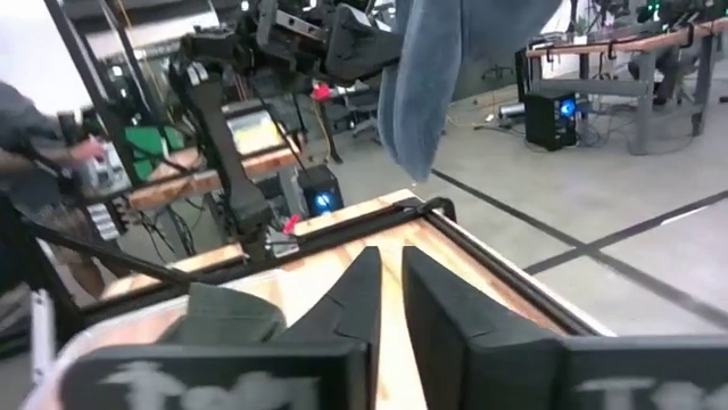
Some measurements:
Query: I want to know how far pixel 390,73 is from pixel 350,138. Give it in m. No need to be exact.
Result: 5.0 m.
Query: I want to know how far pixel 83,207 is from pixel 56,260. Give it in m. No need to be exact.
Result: 1.2 m.
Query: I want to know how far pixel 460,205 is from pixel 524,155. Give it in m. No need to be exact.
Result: 1.1 m.
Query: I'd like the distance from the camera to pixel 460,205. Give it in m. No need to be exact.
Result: 2.8 m.
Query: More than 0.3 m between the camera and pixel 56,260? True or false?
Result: True.
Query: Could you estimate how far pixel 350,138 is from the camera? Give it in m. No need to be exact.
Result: 5.3 m.
